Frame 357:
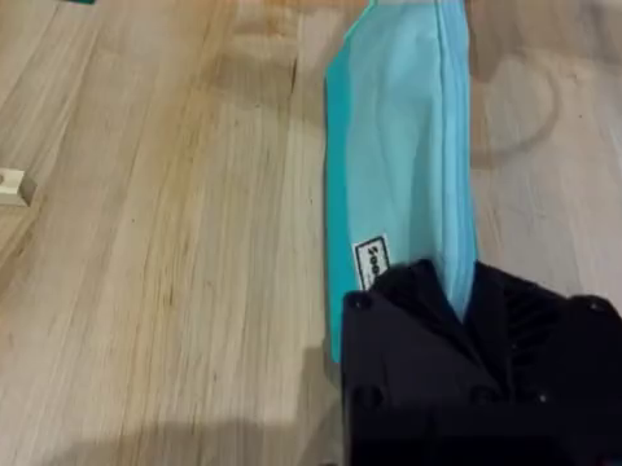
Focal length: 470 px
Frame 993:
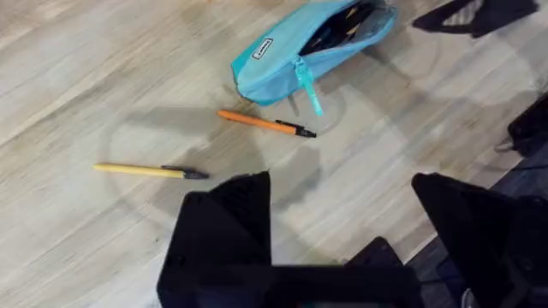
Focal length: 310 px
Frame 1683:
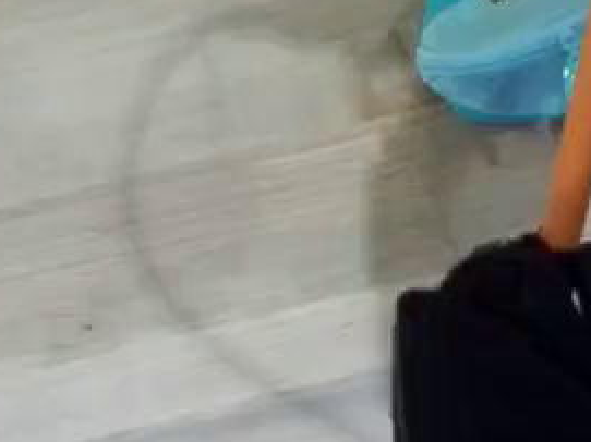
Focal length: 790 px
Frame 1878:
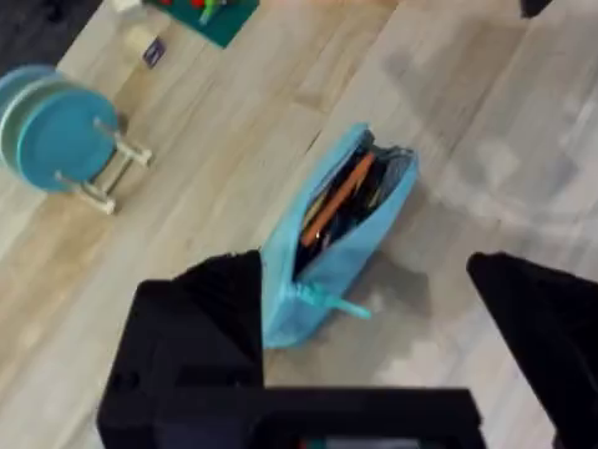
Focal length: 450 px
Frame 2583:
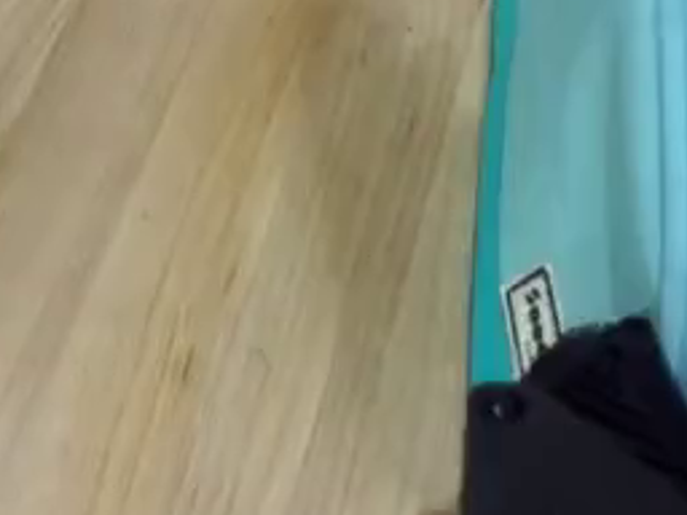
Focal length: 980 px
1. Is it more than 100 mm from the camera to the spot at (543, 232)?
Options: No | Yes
Yes
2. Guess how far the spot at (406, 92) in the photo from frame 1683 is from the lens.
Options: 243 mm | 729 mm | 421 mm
421 mm
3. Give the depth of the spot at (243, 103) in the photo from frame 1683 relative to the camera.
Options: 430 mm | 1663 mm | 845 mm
430 mm
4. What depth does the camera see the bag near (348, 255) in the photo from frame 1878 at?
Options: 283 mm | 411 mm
411 mm
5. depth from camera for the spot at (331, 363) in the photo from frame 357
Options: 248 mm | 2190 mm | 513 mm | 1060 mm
248 mm
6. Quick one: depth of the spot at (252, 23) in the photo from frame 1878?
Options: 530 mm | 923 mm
530 mm
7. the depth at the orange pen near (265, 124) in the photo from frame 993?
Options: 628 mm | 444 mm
444 mm
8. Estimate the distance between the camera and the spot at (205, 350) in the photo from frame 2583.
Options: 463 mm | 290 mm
290 mm
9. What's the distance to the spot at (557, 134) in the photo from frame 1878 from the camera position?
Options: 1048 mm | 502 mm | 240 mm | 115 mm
502 mm
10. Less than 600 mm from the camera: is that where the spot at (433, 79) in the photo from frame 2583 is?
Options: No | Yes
Yes
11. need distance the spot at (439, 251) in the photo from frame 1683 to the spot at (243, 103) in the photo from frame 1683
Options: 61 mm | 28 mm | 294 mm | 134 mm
134 mm
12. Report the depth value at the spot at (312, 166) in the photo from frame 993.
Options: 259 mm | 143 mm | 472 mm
472 mm
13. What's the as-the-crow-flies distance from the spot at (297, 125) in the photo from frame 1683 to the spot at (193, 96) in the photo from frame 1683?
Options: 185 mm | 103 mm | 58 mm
58 mm
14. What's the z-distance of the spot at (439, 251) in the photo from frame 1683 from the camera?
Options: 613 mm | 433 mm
433 mm
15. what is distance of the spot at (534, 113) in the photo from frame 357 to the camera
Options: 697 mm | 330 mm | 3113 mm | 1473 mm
330 mm
